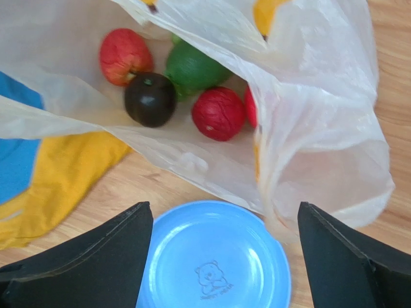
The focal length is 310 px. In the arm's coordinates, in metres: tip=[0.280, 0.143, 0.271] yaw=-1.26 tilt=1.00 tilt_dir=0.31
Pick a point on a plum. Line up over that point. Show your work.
Plum: pixel (150, 99)
Going straight down, the gripper lands at: (227, 210)
Offset right in the picture ≈ -0.088 m
Offset up in the picture ≈ 0.128 m
Picture right, in the arm's axes = (cos(yaw), sin(yaw)) = (cos(-1.26), sin(-1.26)) = (0.306, -0.952)
Picture up, in the arm's axes = (-sin(yaw), cos(yaw)) = (0.952, 0.306)
Move = offset right × picture right + offset up × picture up = -0.088 × (0.306, -0.952) + 0.128 × (0.952, 0.306) = (0.095, 0.123) m
New position = tip + move = (0.280, 0.143) + (0.095, 0.123) = (0.375, 0.266) m
Length of the move = √(0.095² + 0.123²) = 0.155 m
Already lined up (within 0.02 m)? 0.155 ≥ 0.02, so no
